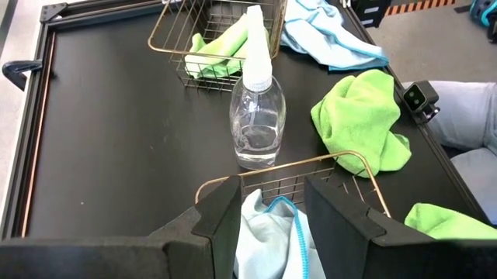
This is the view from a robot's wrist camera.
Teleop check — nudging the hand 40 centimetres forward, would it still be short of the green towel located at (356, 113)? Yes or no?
no

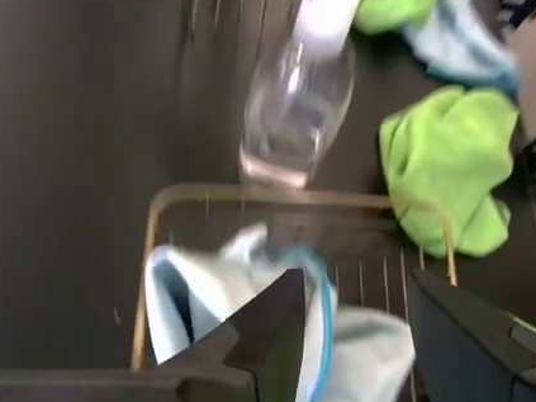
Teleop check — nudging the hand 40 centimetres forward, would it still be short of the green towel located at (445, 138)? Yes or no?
no

